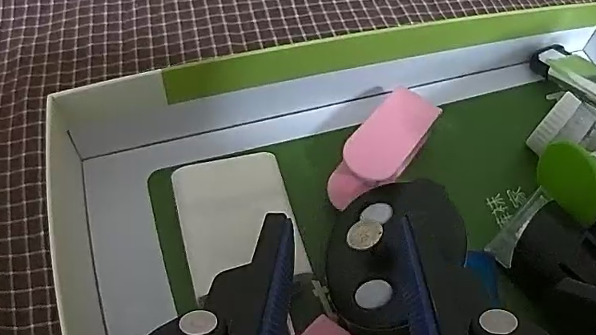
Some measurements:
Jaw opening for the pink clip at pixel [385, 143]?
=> 20 millimeters
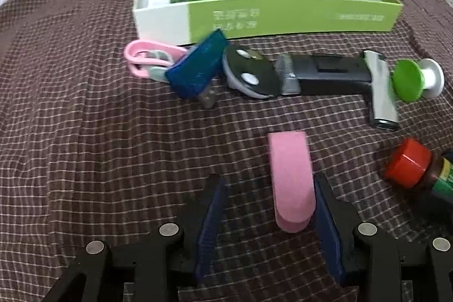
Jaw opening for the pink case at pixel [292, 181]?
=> 19 millimeters
